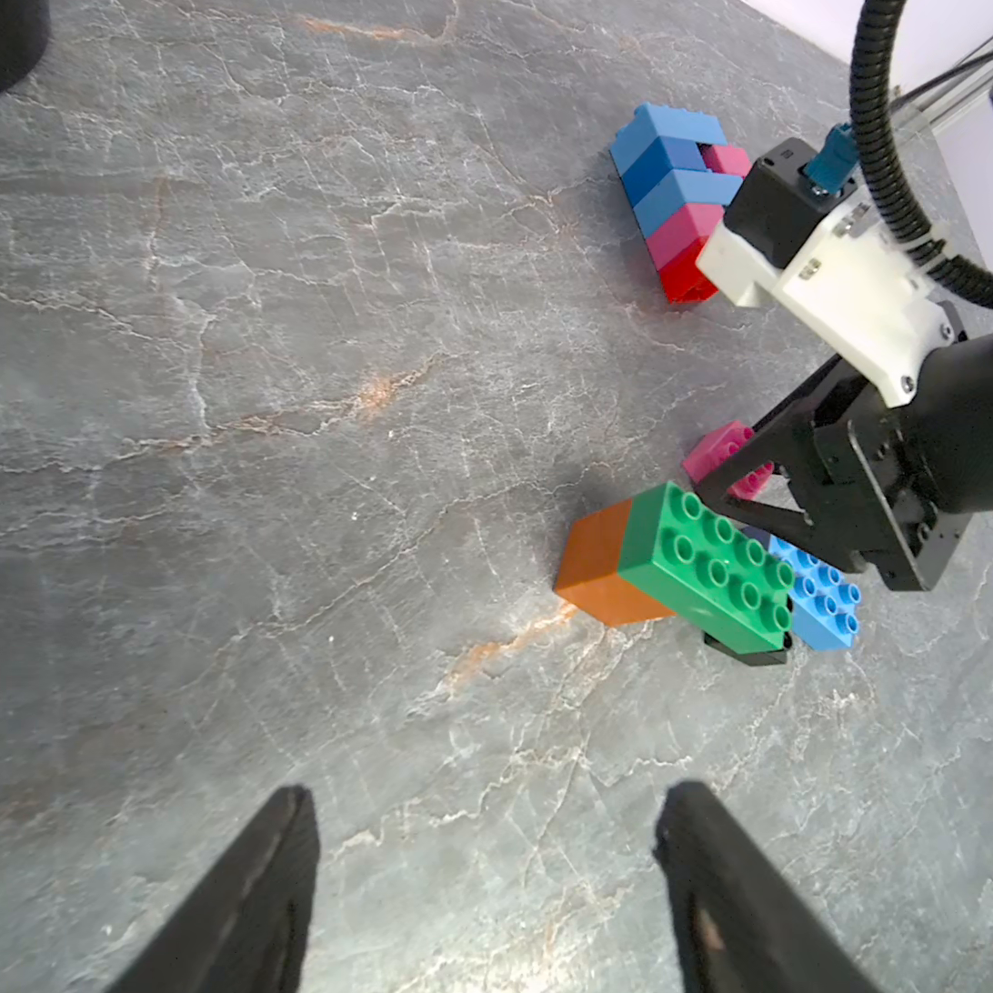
Turn the image a quarter turn anticlockwise: which of the pink brick near 687,226 or the orange square brick near 590,583 is then nearer the left-hand edge?
Answer: The pink brick
Suppose the wrist-camera picture is spun 180 degrees. Of the pink brick near 687,226 or the orange square brick near 590,583, which ends up closer to the image's bottom?
Answer: The pink brick
